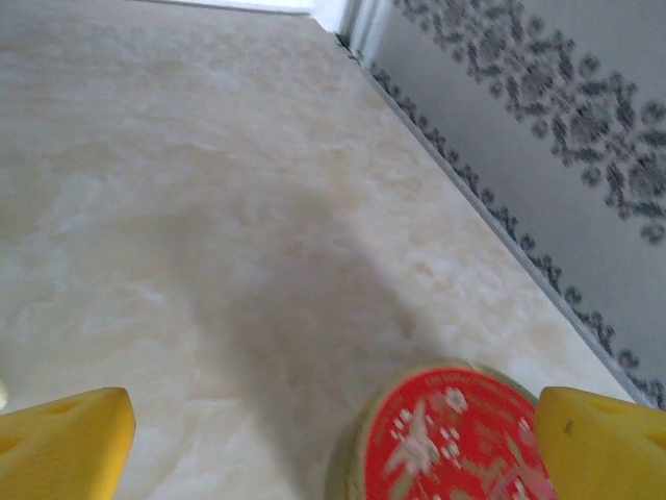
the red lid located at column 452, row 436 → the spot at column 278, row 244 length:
5.4in
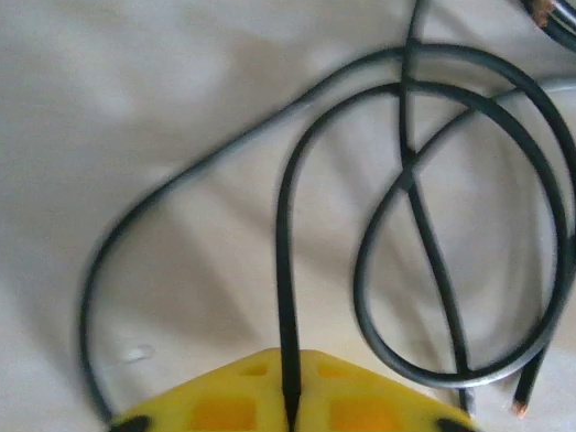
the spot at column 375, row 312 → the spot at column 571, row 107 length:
2.7in
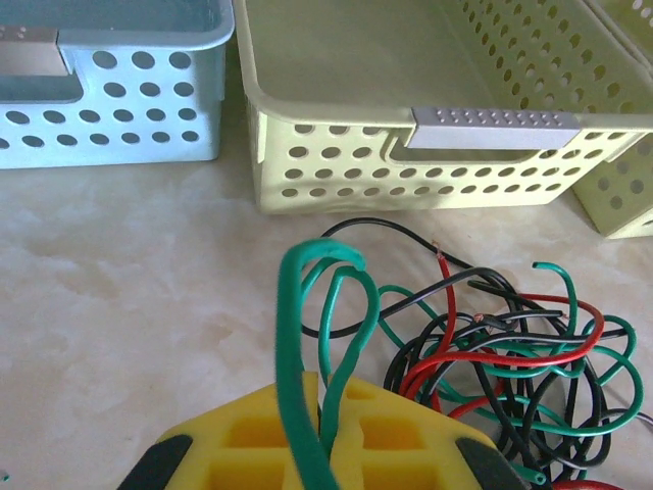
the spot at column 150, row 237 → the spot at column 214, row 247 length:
1.3in
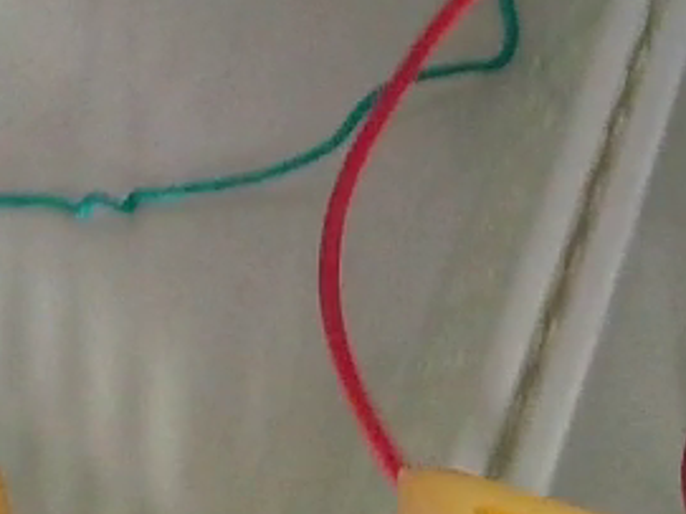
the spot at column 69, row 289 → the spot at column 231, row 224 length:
1.7in
